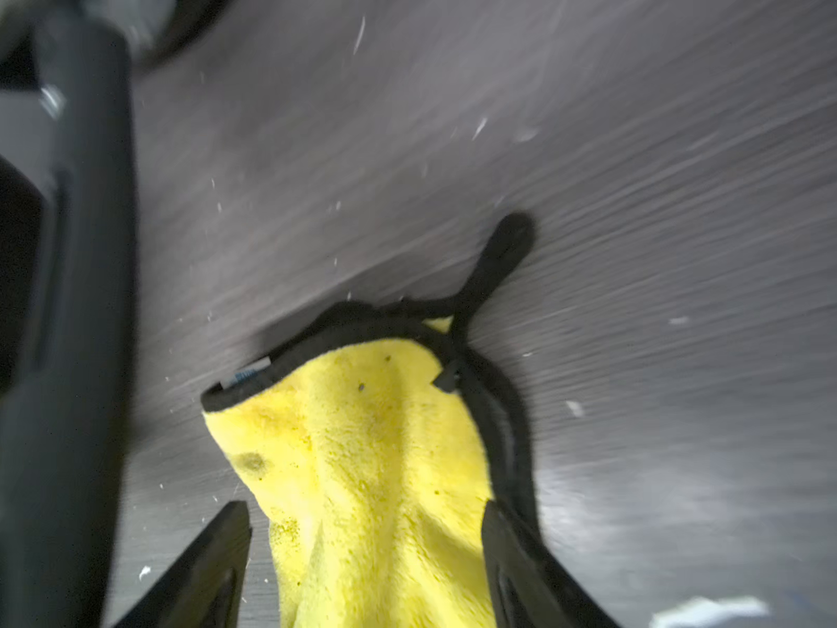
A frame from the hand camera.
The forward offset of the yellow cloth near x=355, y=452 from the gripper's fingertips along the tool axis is 1.6 inches.
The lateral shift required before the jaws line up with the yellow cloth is 0.5 inches left.
